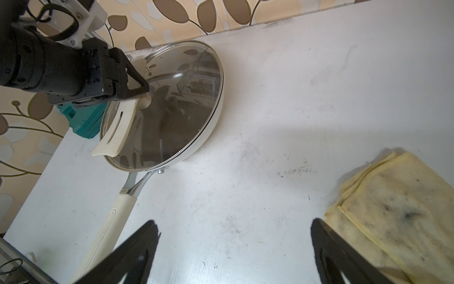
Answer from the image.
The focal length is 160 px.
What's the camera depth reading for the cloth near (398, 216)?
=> Estimated at 21.2cm.
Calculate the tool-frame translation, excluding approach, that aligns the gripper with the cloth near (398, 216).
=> The gripper should go 22.4cm right and 9.3cm down.
